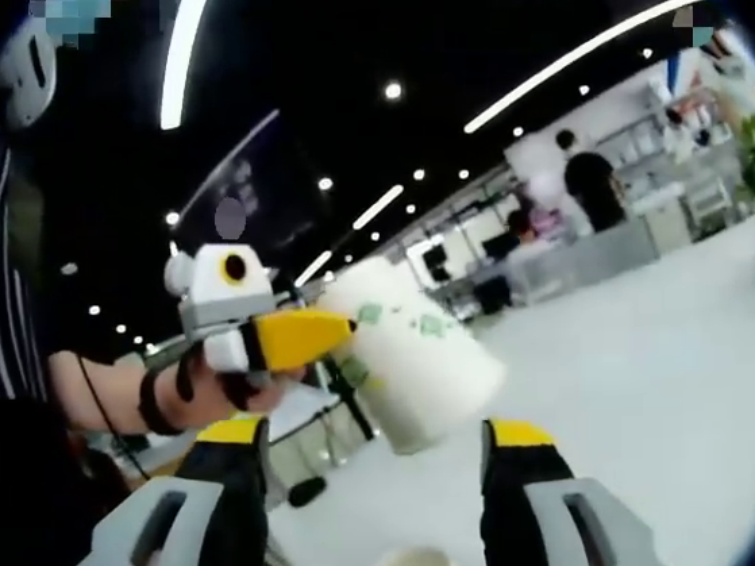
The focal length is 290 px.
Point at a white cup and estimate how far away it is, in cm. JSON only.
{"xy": [415, 350], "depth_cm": 11.8}
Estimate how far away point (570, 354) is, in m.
0.536
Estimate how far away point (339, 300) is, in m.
0.134
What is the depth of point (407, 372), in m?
0.118
